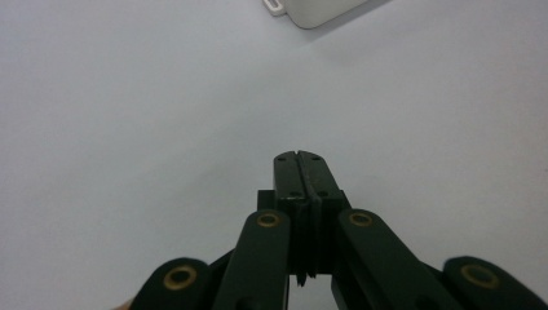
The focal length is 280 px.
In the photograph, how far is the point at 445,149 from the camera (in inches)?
6.15

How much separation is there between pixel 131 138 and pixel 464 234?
19.9cm

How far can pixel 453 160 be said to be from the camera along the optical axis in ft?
0.505

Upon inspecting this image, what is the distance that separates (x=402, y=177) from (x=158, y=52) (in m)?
0.183

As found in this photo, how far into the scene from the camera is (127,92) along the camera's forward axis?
0.193m

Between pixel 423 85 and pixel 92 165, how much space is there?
21.2 cm

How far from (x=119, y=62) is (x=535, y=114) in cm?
26.8

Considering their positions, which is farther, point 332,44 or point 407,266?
point 332,44

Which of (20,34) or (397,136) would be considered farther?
(20,34)

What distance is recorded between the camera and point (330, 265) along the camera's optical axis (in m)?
0.080

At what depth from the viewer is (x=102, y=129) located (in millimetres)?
185

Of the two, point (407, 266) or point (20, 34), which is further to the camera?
point (20, 34)

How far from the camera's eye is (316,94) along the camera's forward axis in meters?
0.176

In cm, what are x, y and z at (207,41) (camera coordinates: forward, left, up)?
(19.9, 4.7, 8.1)

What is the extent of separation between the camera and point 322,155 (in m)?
0.163

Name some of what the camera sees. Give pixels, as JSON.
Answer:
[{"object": "strip", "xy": [317, 9]}]

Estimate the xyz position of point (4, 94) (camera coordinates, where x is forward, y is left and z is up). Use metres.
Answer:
(0.205, 0.198, 0.044)

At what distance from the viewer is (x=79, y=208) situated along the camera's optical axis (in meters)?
0.168
